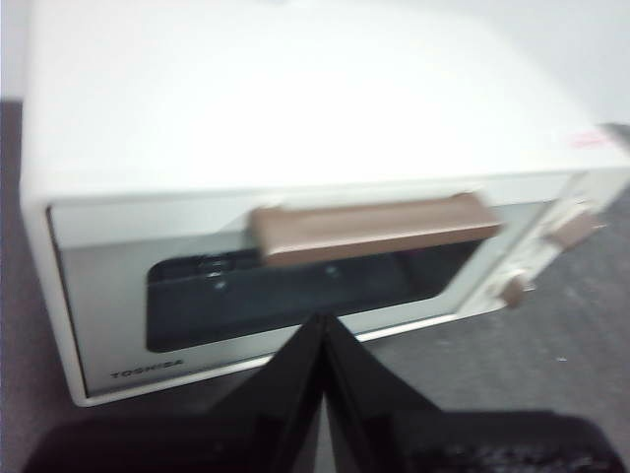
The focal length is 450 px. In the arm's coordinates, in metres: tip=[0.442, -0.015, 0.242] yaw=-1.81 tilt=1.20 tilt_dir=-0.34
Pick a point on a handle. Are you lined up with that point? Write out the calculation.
Handle: at (374, 227)
Spot straight below the gripper: (311, 378)
Gap right in the image ≈ 0.031 m
Gap up in the image ≈ 0.086 m
Image right, in the arm's axes = (cos(yaw), sin(yaw)) = (cos(-1.81), sin(-1.81)) = (-0.237, -0.972)
Image up, in the arm's axes = (-sin(yaw), cos(yaw)) = (0.972, -0.237)
Move = gap right × image right + gap up × image up = 0.031 × (-0.237, -0.972) + 0.086 × (0.972, -0.237) = (0.076, -0.051) m
Target = tip + move = (0.442, -0.015) + (0.076, -0.051) = (0.518, -0.066) m
Length of the move = √(0.076² + (-0.051)²) = 0.092 m
Lined up (within 0.02 m)? 0.092 ≥ 0.02, so no
